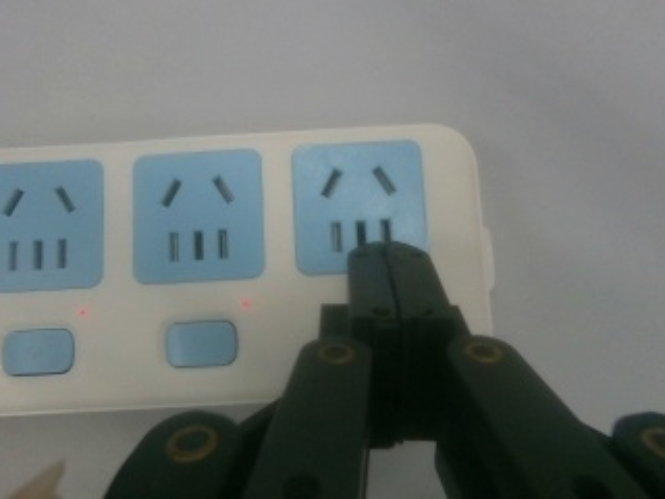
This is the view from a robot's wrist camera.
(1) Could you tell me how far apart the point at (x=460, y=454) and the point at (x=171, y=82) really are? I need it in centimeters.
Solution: About 14.6 cm, straight-line.
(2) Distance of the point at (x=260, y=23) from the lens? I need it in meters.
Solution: 0.158 m, roughly.
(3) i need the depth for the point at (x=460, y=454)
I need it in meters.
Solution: Its depth is about 0.068 m.
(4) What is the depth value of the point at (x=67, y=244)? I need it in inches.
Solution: 4.7 in, roughly.
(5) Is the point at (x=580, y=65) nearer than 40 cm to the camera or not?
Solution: Yes.
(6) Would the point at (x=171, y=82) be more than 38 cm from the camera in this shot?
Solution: No.
